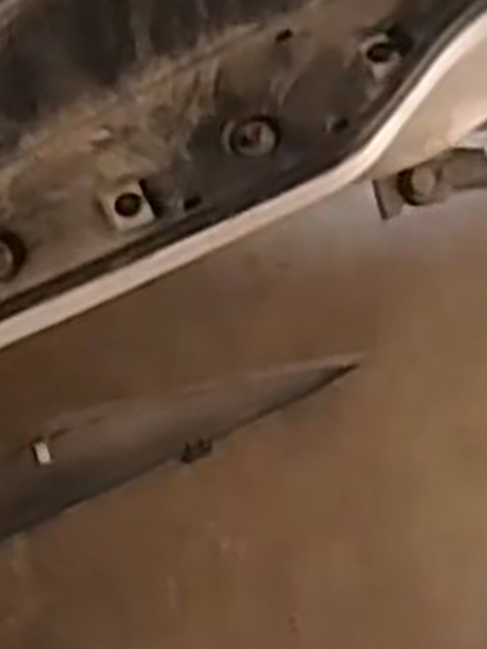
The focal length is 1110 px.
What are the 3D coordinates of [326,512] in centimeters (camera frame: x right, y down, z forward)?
(6.6, 14.7, 85.7)

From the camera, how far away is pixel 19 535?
0.846 meters

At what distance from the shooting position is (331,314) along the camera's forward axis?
98.9 centimetres

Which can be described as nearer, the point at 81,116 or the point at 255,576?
the point at 81,116

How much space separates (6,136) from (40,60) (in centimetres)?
4.8

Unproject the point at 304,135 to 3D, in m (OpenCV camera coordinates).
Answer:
(0.035, -0.105, 0.646)

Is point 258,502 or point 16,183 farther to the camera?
point 258,502

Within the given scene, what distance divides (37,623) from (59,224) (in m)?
0.326

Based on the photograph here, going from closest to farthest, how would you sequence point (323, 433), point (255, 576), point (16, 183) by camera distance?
point (16, 183), point (255, 576), point (323, 433)

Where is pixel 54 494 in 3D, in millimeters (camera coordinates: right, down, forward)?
(-142, 128, 826)

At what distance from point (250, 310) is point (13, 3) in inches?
16.86

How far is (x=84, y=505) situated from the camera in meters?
0.867

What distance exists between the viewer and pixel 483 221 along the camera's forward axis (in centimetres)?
105.5

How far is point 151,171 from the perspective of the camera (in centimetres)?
64.5

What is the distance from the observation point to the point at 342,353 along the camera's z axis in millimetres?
962

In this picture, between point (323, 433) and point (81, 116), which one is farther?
point (323, 433)

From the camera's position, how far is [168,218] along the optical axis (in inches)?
24.74

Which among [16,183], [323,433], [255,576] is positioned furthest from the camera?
[323,433]

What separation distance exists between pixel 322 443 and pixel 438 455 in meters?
0.094

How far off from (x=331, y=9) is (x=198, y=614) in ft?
1.388

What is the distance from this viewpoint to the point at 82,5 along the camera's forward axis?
62.4 centimetres

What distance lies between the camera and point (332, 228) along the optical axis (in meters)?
1.053

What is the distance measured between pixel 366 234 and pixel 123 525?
1.222 ft
